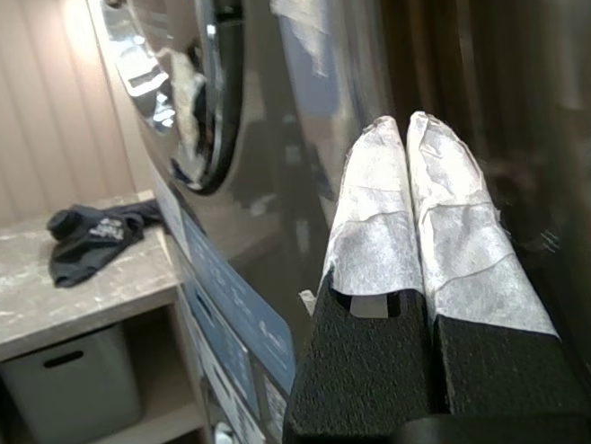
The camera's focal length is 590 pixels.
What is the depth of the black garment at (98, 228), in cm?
127.8
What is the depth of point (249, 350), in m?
0.599
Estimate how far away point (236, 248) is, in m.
0.532
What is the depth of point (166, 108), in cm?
65.6
